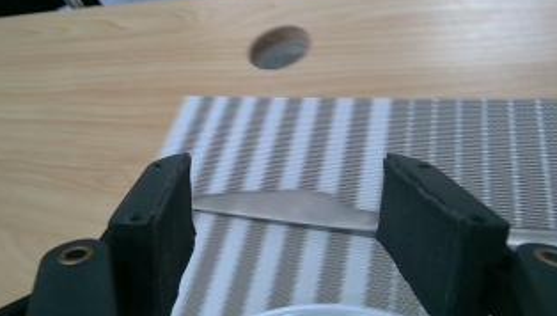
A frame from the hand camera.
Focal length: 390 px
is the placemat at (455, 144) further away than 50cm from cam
no
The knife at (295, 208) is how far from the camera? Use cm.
21.1cm
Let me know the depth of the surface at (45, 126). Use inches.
12.6in
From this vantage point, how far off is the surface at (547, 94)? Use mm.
216mm
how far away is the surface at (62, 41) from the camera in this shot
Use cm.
39.6cm
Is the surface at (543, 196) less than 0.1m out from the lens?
no
